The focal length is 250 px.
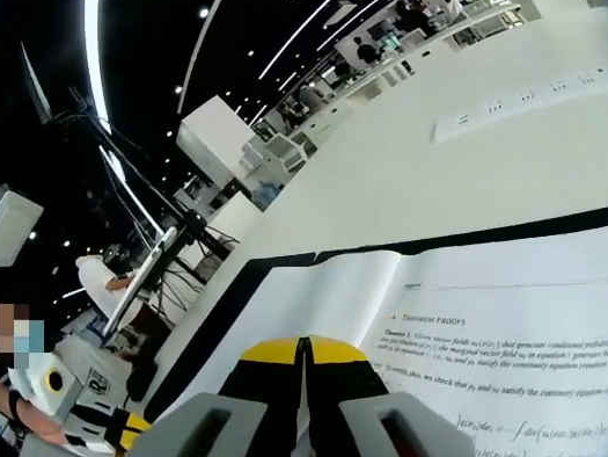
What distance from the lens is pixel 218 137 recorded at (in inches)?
160.65

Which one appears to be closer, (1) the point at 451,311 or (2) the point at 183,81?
(1) the point at 451,311

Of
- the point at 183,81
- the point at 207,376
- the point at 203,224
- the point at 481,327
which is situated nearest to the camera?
the point at 481,327

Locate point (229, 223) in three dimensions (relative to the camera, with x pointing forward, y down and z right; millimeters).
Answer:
(1910, -43, -597)

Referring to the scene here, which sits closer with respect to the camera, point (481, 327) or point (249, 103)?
point (481, 327)

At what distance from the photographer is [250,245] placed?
1.465ft

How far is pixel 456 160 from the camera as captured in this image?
0.169 m

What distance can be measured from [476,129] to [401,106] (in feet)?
0.985

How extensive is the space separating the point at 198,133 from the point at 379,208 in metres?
4.518

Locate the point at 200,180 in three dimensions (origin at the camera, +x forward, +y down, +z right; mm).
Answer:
(4668, -999, -2122)

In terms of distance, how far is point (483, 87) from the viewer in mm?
217

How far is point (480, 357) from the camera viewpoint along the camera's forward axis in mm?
58

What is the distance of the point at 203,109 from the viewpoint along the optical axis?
161.31 inches

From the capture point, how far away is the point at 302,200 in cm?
41.5

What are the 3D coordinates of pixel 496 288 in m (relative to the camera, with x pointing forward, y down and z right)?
(0.071, 0.023, 0.074)

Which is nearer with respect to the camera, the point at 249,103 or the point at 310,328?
the point at 310,328

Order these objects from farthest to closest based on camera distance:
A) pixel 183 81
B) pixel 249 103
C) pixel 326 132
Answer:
pixel 249 103 → pixel 183 81 → pixel 326 132

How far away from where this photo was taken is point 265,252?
1.145 feet

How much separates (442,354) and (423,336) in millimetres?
13

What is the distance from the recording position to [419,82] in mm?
476

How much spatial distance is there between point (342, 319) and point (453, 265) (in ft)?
0.215

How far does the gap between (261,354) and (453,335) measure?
2.96 inches

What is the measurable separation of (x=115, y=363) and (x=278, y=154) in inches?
122.89
